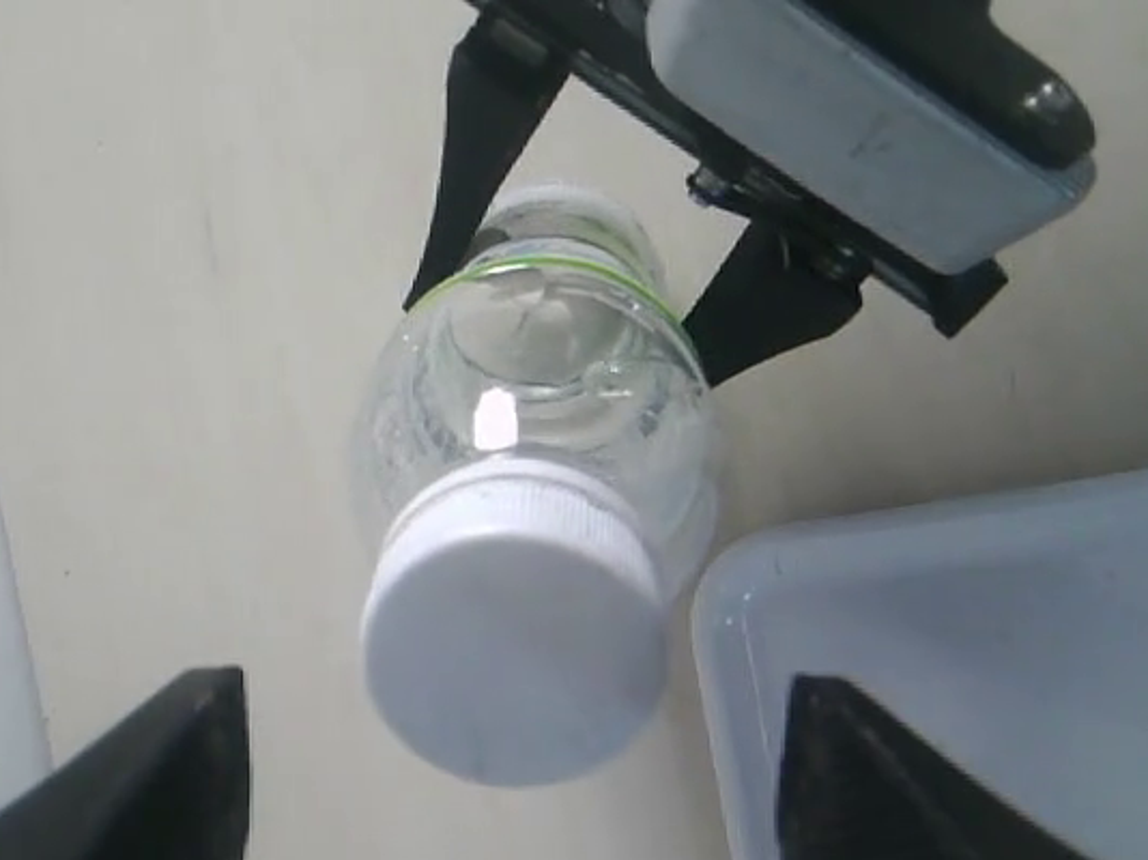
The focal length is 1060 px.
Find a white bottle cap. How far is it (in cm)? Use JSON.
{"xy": [514, 607], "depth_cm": 12.3}
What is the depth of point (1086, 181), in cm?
16.7
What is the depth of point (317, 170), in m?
0.40
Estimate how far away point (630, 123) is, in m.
0.35
